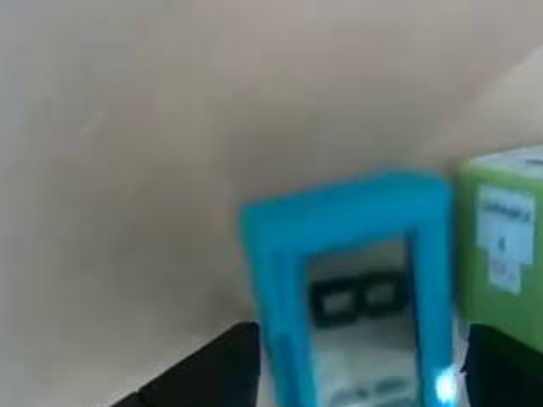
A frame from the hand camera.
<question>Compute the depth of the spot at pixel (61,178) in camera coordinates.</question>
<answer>9.7 centimetres</answer>
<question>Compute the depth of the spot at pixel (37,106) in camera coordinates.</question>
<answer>9.4 centimetres</answer>
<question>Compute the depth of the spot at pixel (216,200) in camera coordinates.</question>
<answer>10.5 centimetres</answer>
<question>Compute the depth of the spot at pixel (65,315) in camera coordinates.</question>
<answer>10.1 centimetres</answer>
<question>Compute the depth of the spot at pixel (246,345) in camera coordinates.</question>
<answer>9.2 centimetres</answer>
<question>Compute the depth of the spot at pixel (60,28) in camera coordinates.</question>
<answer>9.2 centimetres</answer>
